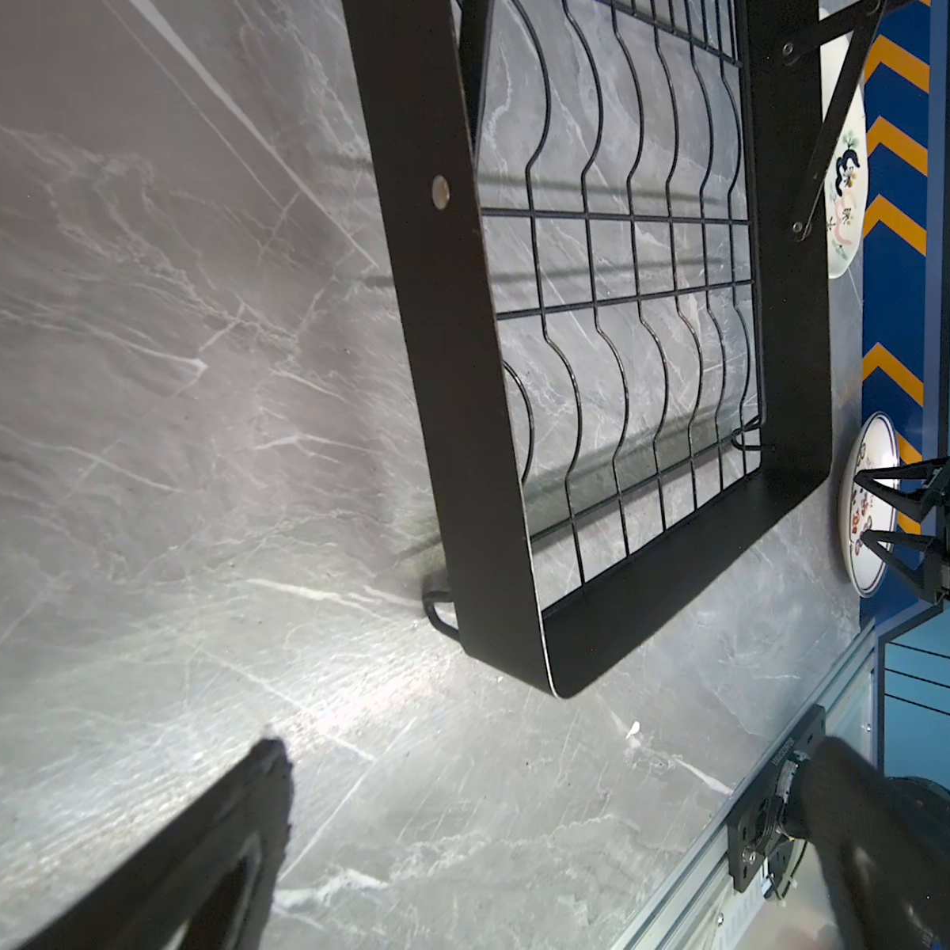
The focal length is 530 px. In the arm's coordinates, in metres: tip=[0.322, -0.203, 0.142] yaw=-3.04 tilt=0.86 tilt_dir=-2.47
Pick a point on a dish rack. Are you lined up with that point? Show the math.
Dish rack: at (601, 153)
Spot straight below the gripper: (286, 610)
Gap right in the picture ≈ 0.157 m
Gap up in the picture ≈ 0.197 m
Picture right, in the arm's axes = (cos(yaw), sin(yaw)) = (cos(-3.04), sin(-3.04)) = (-0.995, -0.101)
Picture up, in the arm's axes = (-sin(yaw), cos(yaw)) = (0.101, -0.995)
Move = gap right · picture right + gap up · picture up = 0.157 · (-0.995, -0.101) + 0.197 · (0.101, -0.995) = (-0.136, -0.212) m
Goal = tip + move = (0.322, -0.203) + (-0.136, -0.212) = (0.186, -0.415) m
Length of the move = √((-0.136)² + (-0.212)²) = 0.252 m
Lined up (within 0.02 m)? 0.252 ≥ 0.02, so no
